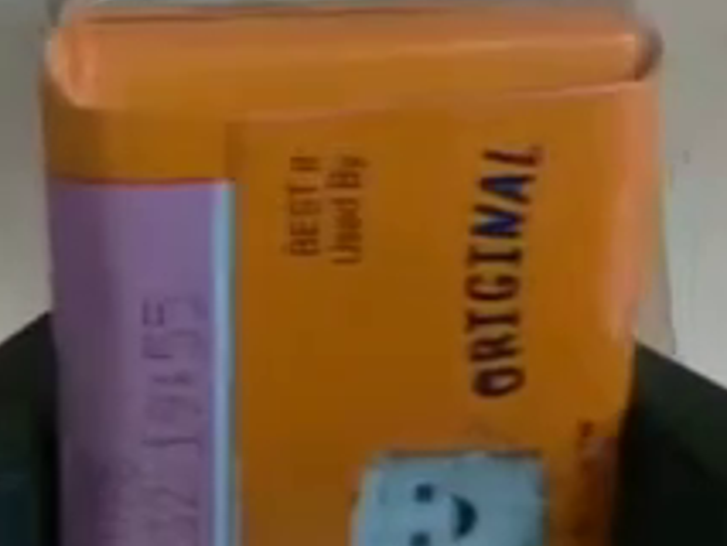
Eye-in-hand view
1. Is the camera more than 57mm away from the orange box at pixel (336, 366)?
Yes.
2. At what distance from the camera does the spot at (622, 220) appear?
7.7cm.
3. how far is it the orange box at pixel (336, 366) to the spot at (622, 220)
2.2cm.
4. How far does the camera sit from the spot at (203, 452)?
7.7cm.
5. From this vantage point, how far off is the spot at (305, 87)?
7.0cm.
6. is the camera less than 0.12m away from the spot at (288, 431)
Yes.
